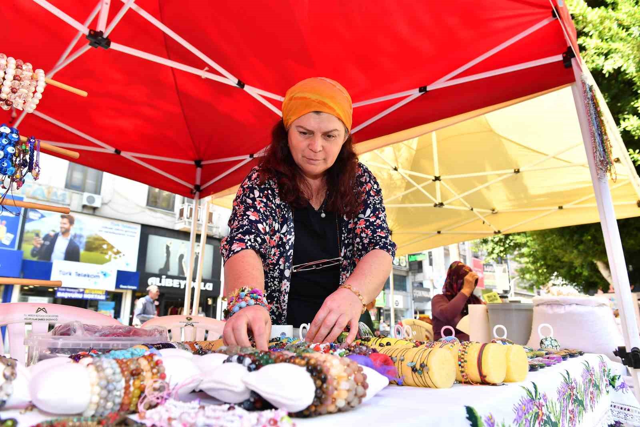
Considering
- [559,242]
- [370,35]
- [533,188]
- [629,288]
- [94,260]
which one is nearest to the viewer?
[629,288]

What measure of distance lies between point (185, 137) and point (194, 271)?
536 inches

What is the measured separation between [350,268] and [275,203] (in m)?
0.34

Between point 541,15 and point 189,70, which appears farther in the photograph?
point 189,70

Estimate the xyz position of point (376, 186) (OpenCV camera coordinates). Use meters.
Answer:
(0.20, -0.10, 1.51)

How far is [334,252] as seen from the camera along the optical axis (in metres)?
1.44

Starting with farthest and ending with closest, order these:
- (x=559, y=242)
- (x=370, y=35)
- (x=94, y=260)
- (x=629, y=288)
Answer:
(x=94, y=260) → (x=559, y=242) → (x=370, y=35) → (x=629, y=288)

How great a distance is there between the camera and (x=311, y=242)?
1.42m

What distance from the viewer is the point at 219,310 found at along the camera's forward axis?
1554 centimetres

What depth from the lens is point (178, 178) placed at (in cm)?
410

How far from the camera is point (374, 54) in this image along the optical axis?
2.60m

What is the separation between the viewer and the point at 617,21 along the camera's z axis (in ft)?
17.2

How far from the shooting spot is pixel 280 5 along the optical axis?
236cm

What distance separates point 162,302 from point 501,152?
12.3 m

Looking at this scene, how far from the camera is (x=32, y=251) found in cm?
1166

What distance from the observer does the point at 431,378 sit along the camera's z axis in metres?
0.71

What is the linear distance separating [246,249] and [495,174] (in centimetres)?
457

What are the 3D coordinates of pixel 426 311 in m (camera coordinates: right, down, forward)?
(6.92, 6.35, 27.50)

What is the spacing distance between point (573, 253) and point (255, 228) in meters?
8.21

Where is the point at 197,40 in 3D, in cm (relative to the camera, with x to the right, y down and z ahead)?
(-79, -112, 273)

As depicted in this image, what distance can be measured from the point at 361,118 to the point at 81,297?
11614 millimetres

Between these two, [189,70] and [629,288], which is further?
[189,70]

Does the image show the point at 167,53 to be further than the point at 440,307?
No
